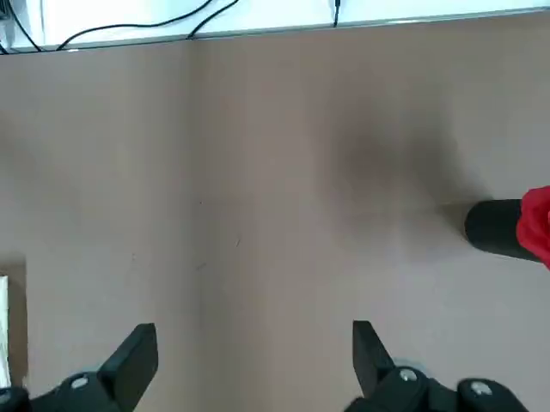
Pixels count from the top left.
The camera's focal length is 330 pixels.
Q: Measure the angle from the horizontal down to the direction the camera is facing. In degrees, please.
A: ~89 degrees
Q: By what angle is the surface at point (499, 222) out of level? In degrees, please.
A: ~83 degrees
